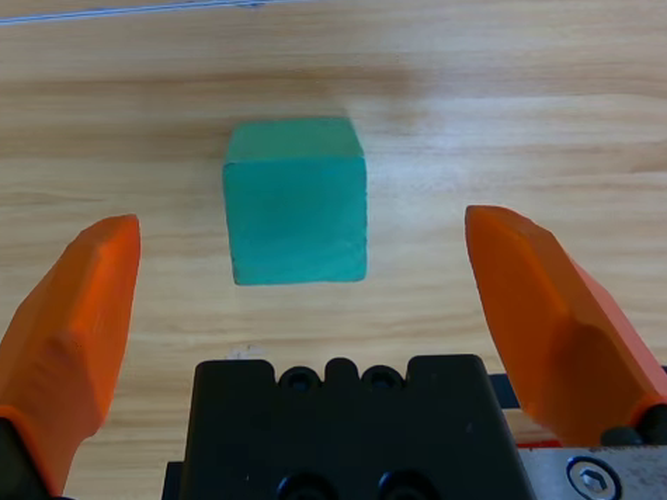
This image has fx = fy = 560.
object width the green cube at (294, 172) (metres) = 0.039
